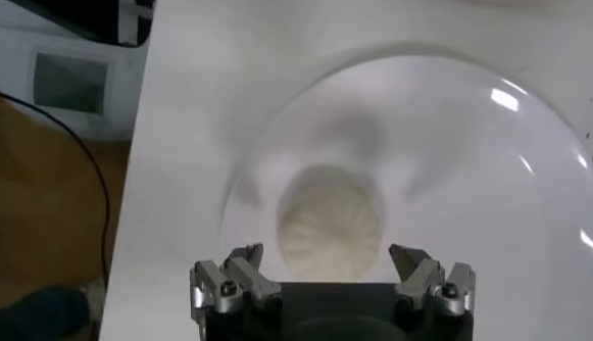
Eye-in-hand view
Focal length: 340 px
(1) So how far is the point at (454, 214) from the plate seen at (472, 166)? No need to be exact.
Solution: I'd say 4 cm.
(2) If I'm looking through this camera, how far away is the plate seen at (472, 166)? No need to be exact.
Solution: The camera is 28 cm from the plate seen at (472, 166).
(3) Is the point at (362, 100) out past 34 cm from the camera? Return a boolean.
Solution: False
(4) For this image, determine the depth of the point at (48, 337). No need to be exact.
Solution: The point at (48, 337) sits about 84 cm away.
